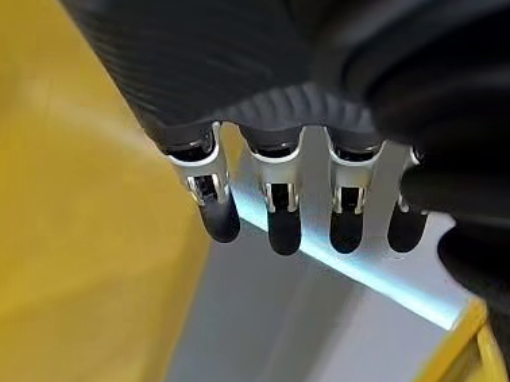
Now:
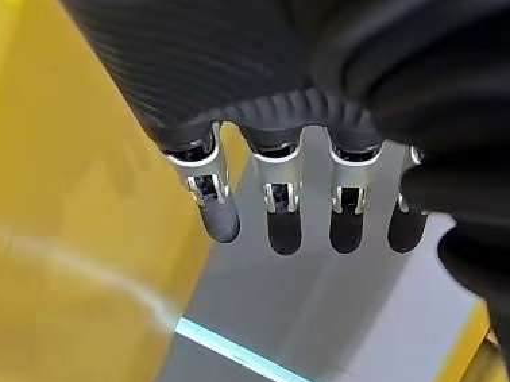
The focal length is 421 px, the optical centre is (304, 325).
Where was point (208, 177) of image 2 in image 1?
on the gripper
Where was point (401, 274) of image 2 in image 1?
hidden
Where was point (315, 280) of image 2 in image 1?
hidden
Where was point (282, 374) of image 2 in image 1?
[331, 252]
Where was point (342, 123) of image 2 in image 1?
on the gripper
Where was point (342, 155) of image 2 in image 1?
on the gripper
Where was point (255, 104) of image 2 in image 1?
on the gripper
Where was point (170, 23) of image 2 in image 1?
on the gripper
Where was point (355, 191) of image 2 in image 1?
on the gripper
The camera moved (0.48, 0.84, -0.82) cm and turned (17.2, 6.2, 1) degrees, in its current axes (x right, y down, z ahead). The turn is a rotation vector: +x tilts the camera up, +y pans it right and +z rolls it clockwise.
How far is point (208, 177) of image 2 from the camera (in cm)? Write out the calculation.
Same point in image 1: it moves with the camera, so can't triangulate
Depth ≈ 13.8 cm
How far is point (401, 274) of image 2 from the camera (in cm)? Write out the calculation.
Same point in image 1: hidden, so can't triangulate
Depth ≈ 68.2 cm
